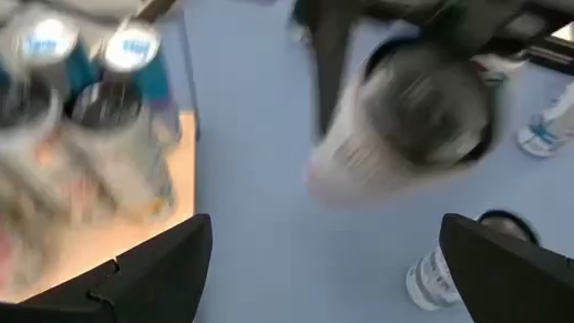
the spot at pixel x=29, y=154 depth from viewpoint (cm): 25.6
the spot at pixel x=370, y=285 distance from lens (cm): 41.1
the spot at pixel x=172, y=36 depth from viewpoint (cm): 61.6
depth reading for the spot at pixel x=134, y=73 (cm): 30.9
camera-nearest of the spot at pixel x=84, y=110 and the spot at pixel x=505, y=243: spot at pixel x=505, y=243
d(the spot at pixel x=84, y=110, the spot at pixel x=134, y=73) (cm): 5.9
